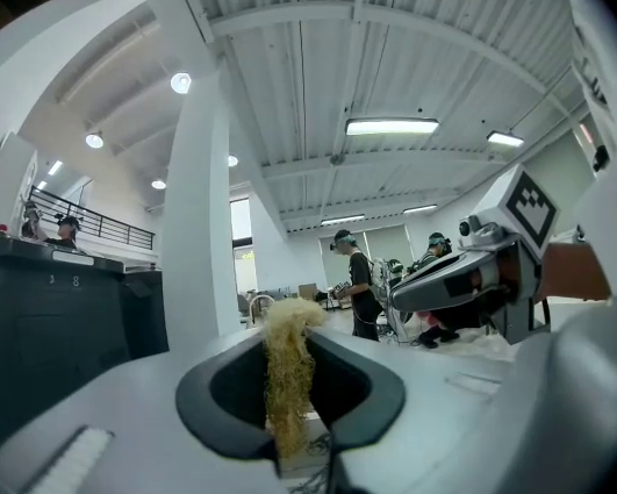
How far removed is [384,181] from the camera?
363.7cm

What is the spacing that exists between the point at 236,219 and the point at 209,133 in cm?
516.7

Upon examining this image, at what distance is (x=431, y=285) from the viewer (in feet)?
0.475

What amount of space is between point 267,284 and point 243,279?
0.828 meters

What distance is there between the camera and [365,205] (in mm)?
4379

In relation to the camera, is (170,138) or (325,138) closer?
(325,138)

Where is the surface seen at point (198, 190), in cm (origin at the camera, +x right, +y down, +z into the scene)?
(-44.9, -23.6, 61.5)

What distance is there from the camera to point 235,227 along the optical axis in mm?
5414

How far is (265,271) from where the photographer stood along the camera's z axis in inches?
200.95

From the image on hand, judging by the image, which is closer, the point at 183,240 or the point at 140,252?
the point at 183,240

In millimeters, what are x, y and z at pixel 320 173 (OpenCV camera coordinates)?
(219, -1282, 2939)

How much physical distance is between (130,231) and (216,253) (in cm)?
618.4

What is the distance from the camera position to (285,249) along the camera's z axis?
5.184m

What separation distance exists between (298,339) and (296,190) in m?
3.463

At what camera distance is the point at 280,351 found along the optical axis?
0.081m

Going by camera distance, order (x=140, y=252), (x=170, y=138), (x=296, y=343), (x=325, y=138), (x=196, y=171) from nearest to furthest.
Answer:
(x=296, y=343), (x=196, y=171), (x=325, y=138), (x=170, y=138), (x=140, y=252)

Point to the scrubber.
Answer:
[291,385]

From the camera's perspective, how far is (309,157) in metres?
2.451
